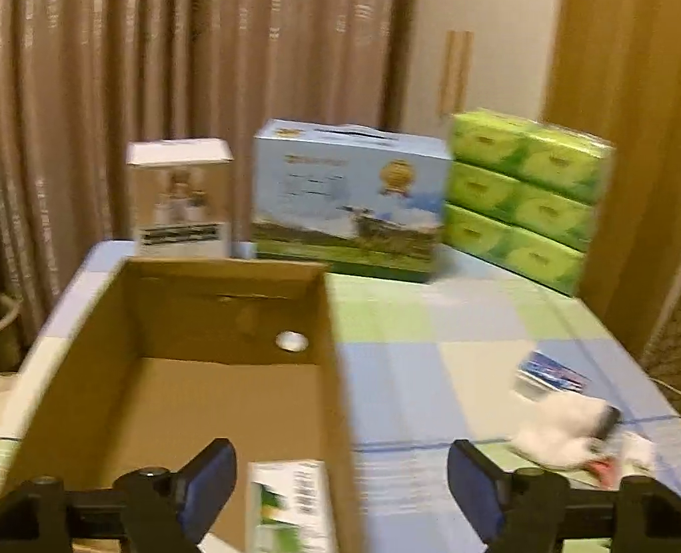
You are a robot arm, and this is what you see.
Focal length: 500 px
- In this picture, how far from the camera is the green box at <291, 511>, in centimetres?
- 33.3 centimetres
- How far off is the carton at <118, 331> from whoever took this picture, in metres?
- 0.457 metres
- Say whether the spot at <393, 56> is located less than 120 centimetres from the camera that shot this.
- nope
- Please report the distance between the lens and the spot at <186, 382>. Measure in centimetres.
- 50.7 centimetres
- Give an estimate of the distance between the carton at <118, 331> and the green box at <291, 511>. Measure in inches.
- 9.9 inches
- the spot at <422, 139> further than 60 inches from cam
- nope
